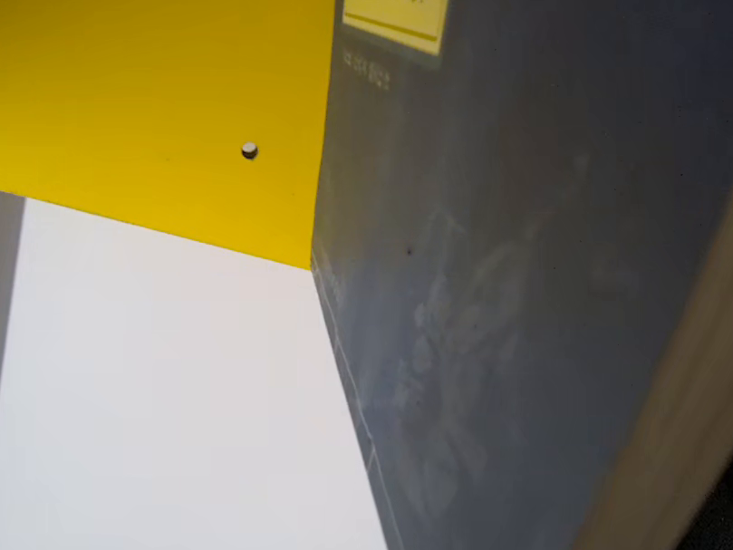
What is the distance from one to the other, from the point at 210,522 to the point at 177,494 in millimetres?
29

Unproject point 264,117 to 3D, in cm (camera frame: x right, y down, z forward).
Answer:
(-3.6, -5.2, 22.5)

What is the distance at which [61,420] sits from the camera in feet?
1.07

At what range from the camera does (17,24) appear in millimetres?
198

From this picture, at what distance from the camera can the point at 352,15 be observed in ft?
0.63

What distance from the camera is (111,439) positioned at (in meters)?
0.34

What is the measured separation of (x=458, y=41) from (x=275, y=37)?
0.406 feet

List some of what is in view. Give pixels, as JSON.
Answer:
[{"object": "navy yellow-labelled paperback", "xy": [532, 156]}]

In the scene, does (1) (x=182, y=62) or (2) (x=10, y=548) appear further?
(2) (x=10, y=548)

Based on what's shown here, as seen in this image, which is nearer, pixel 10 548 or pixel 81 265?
pixel 81 265

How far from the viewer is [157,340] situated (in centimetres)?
32.3

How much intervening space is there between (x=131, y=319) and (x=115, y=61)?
142 mm

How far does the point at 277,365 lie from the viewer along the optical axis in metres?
0.34

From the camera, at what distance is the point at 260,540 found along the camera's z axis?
388mm

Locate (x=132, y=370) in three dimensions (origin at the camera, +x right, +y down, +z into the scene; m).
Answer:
(-0.121, 0.047, 0.326)

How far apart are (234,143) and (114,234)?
10.5 centimetres

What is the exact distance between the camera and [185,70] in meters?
0.21
